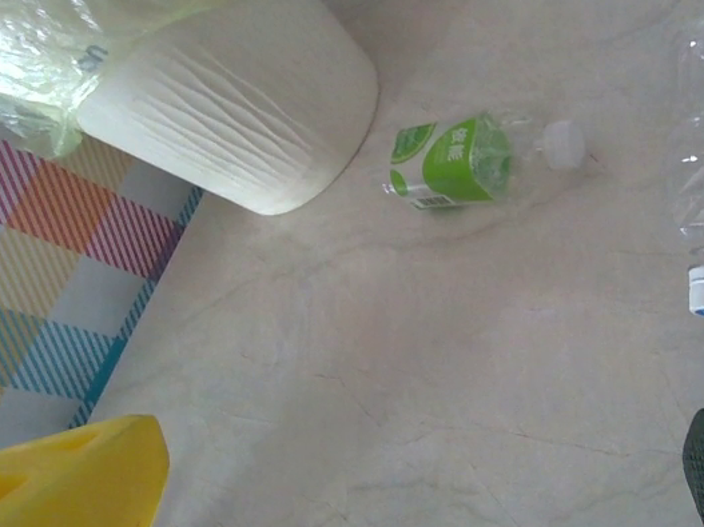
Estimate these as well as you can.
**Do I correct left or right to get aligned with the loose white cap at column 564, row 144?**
right

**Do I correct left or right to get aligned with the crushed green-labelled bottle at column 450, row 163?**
right

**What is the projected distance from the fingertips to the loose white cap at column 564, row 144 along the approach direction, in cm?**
~26.2 centimetres

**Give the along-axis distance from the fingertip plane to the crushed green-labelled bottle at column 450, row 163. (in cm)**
~28.9 centimetres

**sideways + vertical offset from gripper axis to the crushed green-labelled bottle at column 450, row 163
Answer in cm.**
right by 2.1 centimetres; down by 4.1 centimetres

